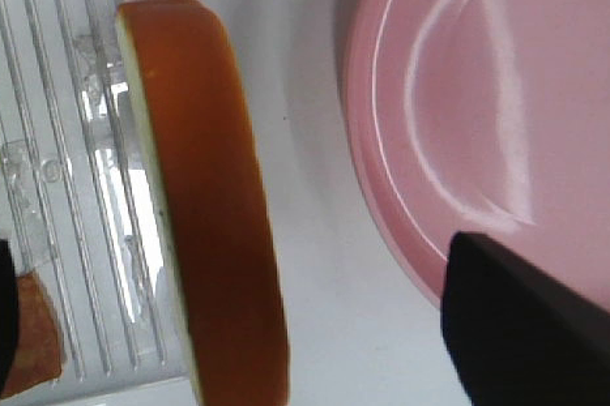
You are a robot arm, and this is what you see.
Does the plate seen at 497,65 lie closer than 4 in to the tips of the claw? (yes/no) No
